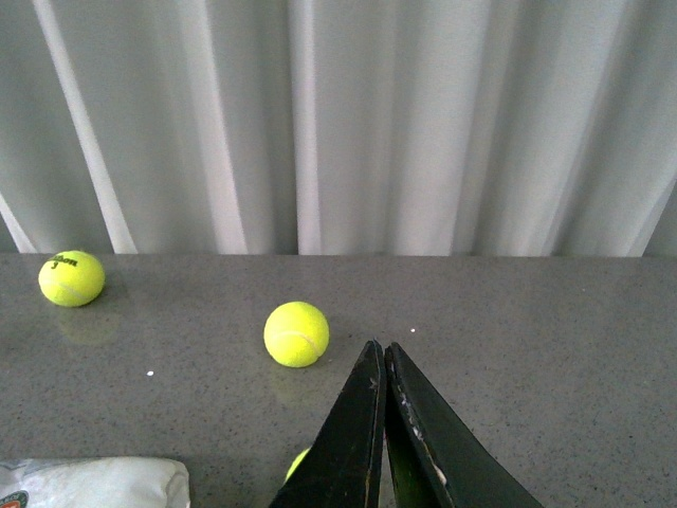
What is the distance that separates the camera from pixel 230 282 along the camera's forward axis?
582 millimetres

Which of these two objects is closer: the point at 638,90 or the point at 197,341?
the point at 197,341

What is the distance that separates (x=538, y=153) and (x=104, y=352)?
0.602m

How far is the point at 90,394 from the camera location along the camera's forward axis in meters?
0.417

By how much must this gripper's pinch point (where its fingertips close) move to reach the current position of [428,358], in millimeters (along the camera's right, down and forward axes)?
(91, 86, 362)

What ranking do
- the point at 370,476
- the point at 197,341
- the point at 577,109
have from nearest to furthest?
1. the point at 370,476
2. the point at 197,341
3. the point at 577,109

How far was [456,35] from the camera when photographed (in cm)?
47.9

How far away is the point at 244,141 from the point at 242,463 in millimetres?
377

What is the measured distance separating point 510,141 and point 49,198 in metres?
0.669

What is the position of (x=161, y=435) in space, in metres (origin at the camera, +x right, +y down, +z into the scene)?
(-0.160, 0.159, 0.378)

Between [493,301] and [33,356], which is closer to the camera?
[33,356]

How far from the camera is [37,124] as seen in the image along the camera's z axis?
559mm

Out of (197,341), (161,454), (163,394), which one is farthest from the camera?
(197,341)

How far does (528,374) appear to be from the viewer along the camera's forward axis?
0.447m

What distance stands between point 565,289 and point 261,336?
416 mm

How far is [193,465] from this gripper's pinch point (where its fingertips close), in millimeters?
324

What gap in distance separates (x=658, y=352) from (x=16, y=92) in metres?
0.843

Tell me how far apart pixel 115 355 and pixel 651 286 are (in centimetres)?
70.2

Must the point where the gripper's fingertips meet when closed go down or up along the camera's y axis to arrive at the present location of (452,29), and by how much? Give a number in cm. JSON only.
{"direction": "up", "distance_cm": 28.5}

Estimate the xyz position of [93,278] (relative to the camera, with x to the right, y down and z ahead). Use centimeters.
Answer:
(-30.4, 2.4, 51.9)

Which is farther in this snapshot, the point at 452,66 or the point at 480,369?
the point at 452,66

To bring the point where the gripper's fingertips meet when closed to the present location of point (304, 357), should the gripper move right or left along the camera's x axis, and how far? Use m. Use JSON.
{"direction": "left", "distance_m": 0.043}

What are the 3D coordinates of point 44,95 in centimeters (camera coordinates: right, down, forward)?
(-38.3, -21.3, 54.3)

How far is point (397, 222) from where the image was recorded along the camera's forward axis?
2.117ft

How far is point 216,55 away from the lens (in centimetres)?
46.8

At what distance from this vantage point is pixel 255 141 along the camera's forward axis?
1.815 feet

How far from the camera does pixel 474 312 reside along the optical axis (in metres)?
0.533
